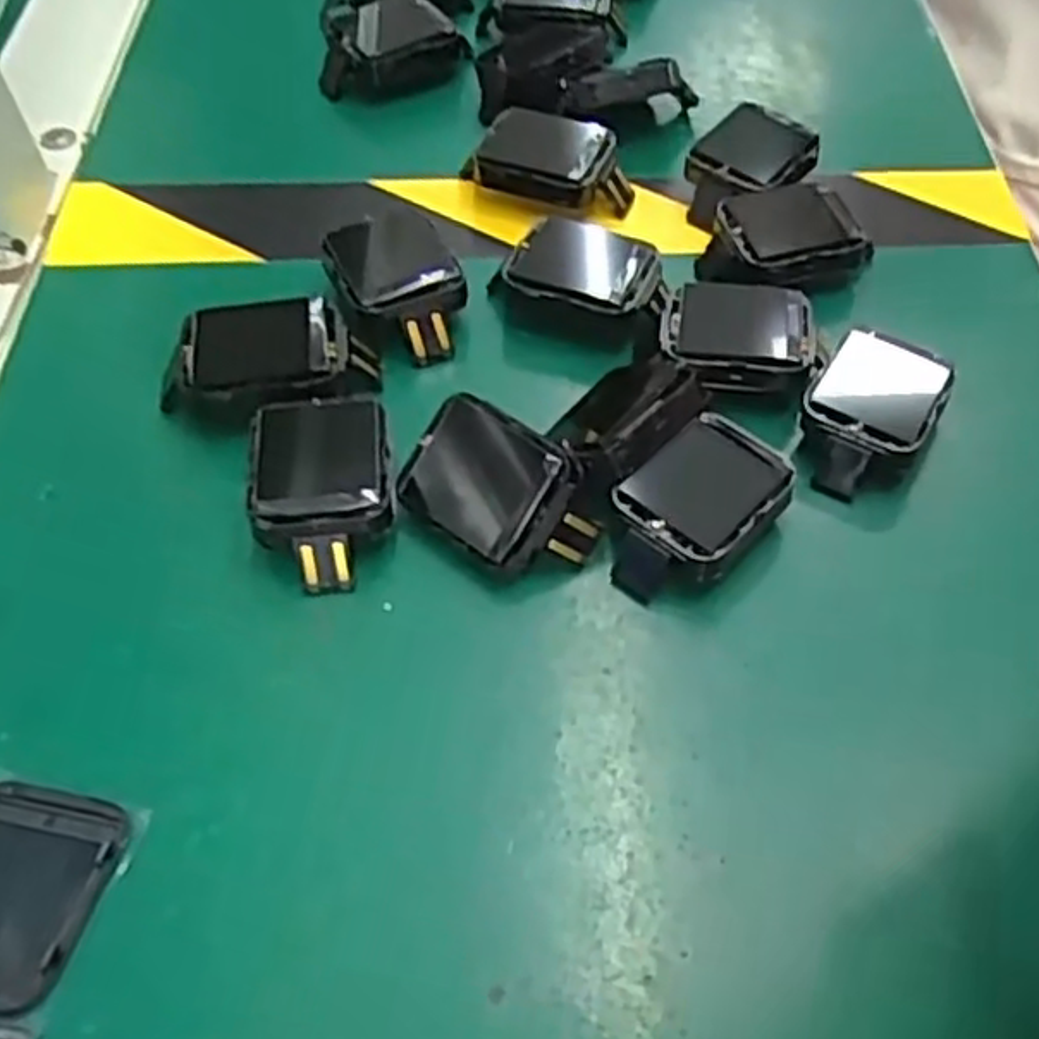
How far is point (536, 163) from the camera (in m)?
0.312
